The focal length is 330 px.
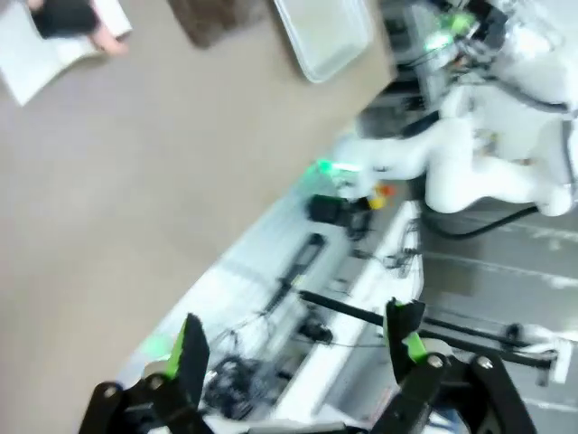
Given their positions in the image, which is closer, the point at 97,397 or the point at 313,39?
the point at 97,397

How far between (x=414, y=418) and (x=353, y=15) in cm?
84.4

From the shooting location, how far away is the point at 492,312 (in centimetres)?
274.8

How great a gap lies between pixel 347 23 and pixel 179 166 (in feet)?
1.811

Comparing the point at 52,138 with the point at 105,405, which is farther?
the point at 52,138

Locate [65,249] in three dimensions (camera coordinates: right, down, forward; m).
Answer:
(-0.271, 0.018, 0.320)

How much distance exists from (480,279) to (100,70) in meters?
3.546

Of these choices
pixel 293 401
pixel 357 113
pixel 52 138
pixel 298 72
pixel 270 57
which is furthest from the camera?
pixel 293 401

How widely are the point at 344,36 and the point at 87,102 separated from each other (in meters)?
0.596

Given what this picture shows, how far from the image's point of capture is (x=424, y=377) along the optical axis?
0.287 feet

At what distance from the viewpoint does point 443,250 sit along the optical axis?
11.245 feet

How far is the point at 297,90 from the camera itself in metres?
0.586

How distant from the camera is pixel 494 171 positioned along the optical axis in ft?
2.314

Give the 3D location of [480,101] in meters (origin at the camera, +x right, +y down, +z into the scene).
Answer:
(1.932, -1.377, 2.846)

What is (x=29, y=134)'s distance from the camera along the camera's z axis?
0.855 ft

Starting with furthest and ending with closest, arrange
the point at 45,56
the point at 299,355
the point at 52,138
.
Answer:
the point at 299,355, the point at 52,138, the point at 45,56

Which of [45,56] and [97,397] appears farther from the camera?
[45,56]

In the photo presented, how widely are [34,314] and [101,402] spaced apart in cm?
33.2

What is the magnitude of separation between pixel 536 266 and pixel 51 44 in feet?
12.783

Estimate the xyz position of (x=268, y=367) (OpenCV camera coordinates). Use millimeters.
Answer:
(-74, 378, 869)

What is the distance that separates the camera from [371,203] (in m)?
1.100

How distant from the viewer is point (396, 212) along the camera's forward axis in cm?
127.2

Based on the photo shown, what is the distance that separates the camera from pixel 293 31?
0.514m
